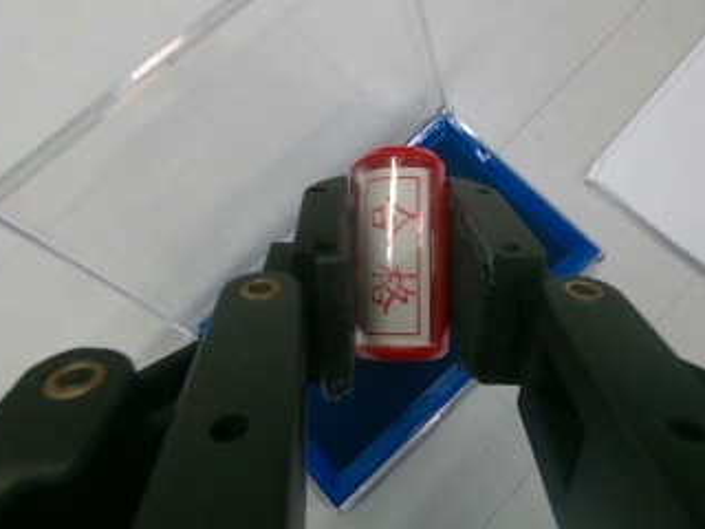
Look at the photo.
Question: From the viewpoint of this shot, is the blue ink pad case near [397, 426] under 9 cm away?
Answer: no

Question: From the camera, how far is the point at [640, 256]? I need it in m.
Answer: 0.188 m

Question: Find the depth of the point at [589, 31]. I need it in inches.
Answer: 8.4 in

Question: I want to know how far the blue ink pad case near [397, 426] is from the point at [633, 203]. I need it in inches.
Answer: 5.1 in

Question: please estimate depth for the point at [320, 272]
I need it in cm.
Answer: 8.3 cm

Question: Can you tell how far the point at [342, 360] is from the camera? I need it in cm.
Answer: 8.9 cm

